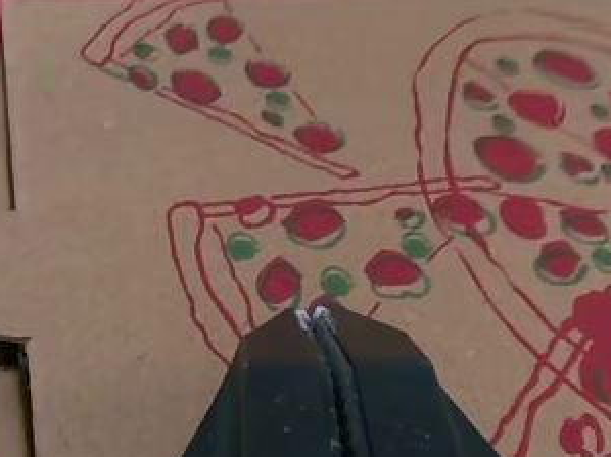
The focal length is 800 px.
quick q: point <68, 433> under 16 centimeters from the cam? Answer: yes
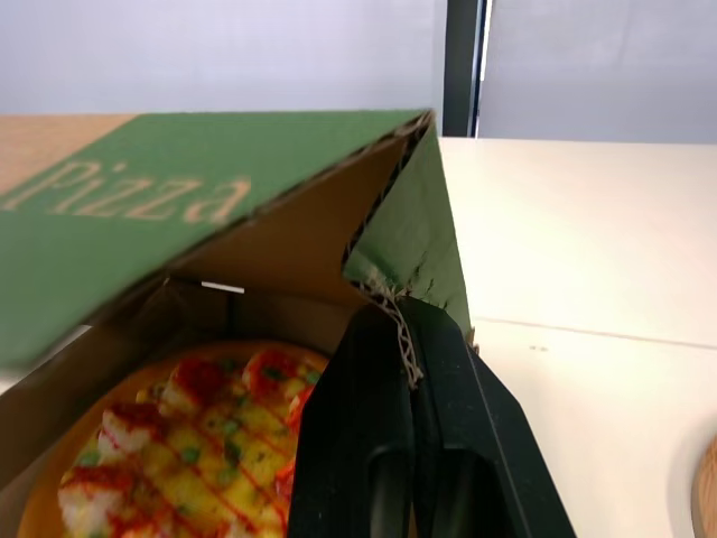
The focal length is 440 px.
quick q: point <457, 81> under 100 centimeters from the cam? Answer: yes
